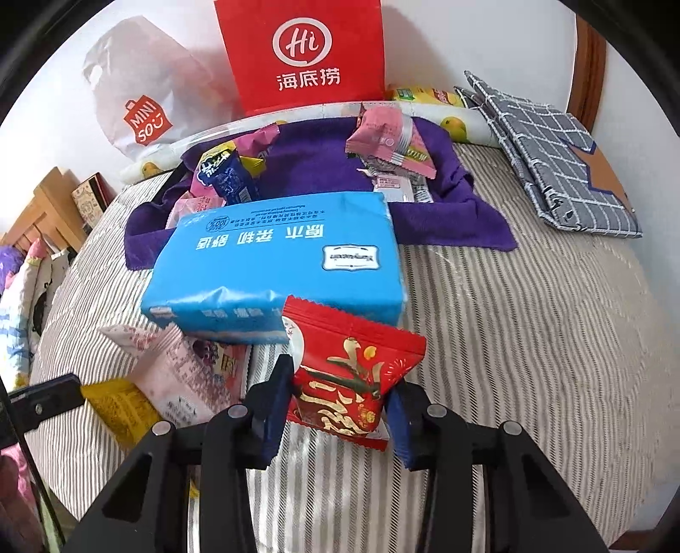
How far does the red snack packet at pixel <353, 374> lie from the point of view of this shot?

3.6 inches

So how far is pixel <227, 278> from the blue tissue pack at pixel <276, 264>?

1.1 inches

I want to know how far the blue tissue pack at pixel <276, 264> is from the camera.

5.1 inches

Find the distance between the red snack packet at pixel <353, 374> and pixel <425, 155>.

7.2 inches

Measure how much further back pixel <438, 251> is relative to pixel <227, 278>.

2.9 inches

